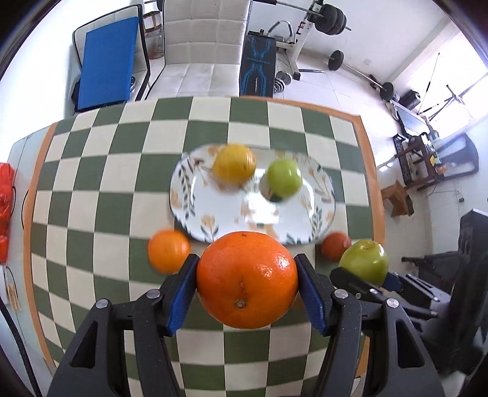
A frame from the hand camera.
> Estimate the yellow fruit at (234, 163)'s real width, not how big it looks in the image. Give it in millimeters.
About 60 millimeters.
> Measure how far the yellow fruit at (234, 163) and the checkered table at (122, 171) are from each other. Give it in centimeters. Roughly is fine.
About 21 centimeters.
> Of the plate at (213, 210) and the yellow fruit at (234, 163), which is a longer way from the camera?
The plate.
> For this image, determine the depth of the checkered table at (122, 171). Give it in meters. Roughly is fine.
About 0.28 meters.
